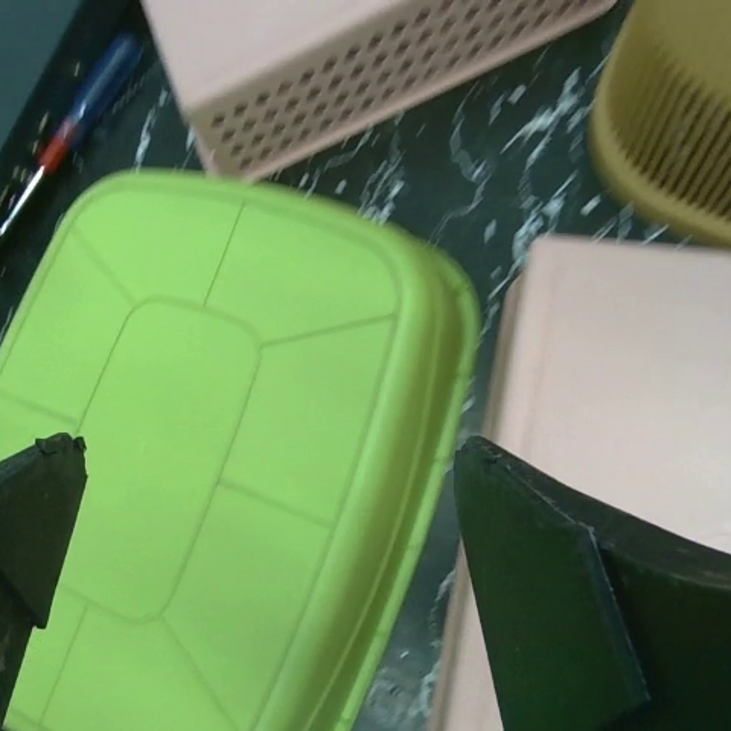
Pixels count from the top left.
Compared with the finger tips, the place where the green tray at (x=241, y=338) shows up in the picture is higher.
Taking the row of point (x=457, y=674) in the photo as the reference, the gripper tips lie above it.
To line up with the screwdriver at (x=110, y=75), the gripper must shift left.
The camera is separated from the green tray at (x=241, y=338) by 0.346 metres.
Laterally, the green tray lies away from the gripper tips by 0.020 metres to the left.
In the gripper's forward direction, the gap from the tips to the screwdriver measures 0.413 metres.
